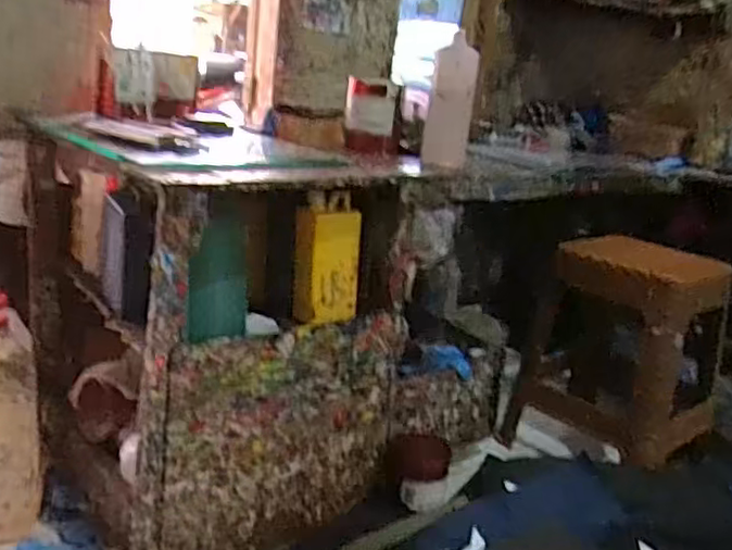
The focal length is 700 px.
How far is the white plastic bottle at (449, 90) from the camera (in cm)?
125.7
